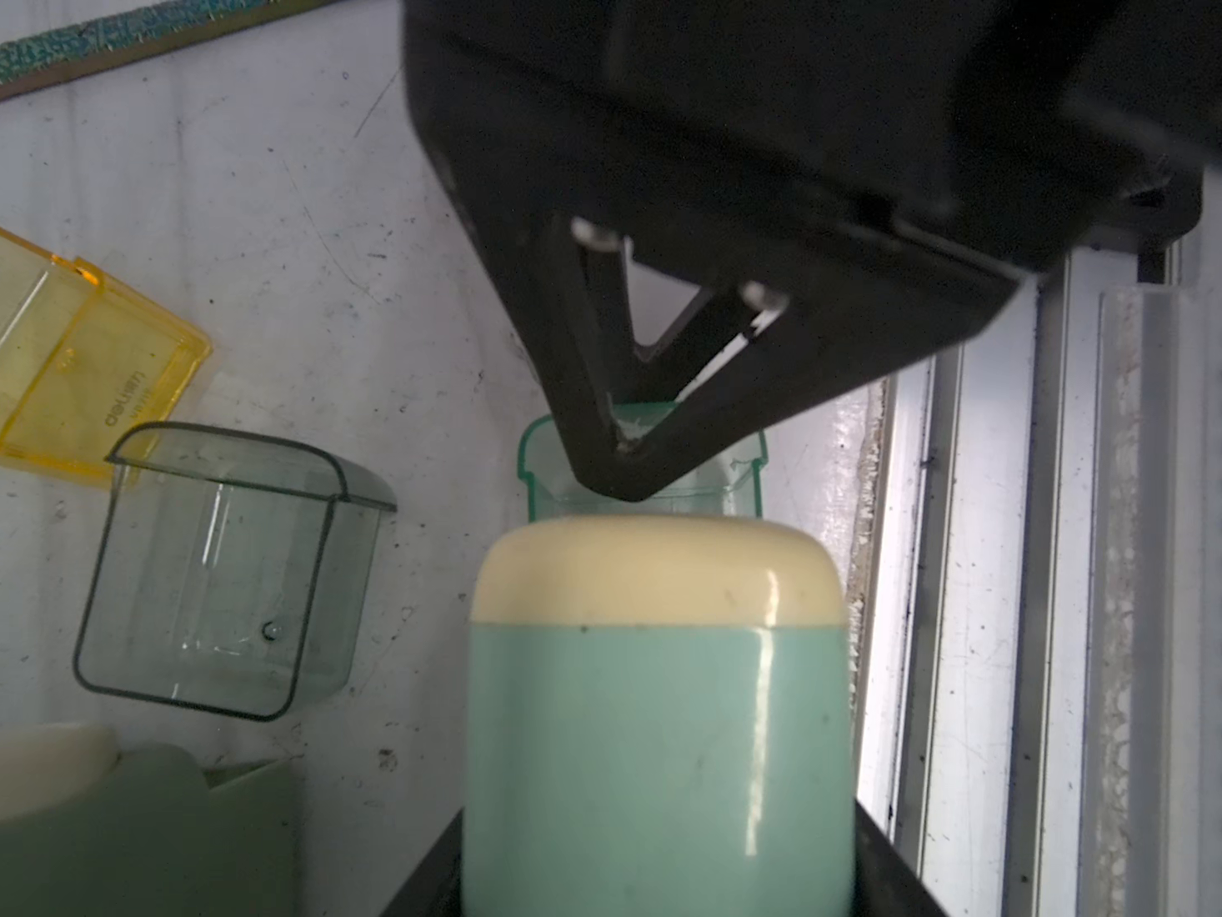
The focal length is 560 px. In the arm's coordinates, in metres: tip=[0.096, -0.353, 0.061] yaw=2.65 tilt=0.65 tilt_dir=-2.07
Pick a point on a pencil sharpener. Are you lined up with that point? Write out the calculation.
Pencil sharpener: pixel (657, 693)
Going straight down, the gripper lands at: (638, 820)
Gap right in the picture ≈ 0.002 m
Gap up in the picture ≈ 0.024 m
Picture right, in the arm's axes = (cos(yaw), sin(yaw)) = (cos(2.65), sin(2.65)) = (-0.882, 0.472)
Picture up, in the arm's axes = (-sin(yaw), cos(yaw)) = (-0.472, -0.882)
Move = gap right · picture right + gap up · picture up = 0.002 · (-0.882, 0.472) + 0.024 · (-0.472, -0.882) = (-0.013, -0.020) m
Target = tip + move = (0.096, -0.353) + (-0.013, -0.020) = (0.083, -0.373) m
Distance to move = √((-0.013)² + (-0.020)²) = 0.024 m
Lined up (within 0.02 m)? 0.024 ≥ 0.02, so no
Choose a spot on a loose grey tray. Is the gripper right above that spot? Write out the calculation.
Loose grey tray: pixel (224, 588)
Going straight down, the gripper lands at: (638, 820)
Gap right in the picture ≈ -0.108 m
Gap up in the picture ≈ 0.038 m
Picture right, in the arm's axes = (cos(yaw), sin(yaw)) = (cos(2.65), sin(2.65)) = (-0.882, 0.472)
Picture up, in the arm's axes = (-sin(yaw), cos(yaw)) = (-0.472, -0.882)
Move = gap right · picture right + gap up · picture up = -0.108 · (-0.882, 0.472) + 0.038 · (-0.472, -0.882) = (0.077, -0.084) m
Target = tip + move = (0.096, -0.353) + (0.077, -0.084) = (0.173, -0.437) m
Distance to move = √(0.077² + (-0.084)²) = 0.114 m
Lined up (within 0.02 m)? 0.114 ≥ 0.02, so no
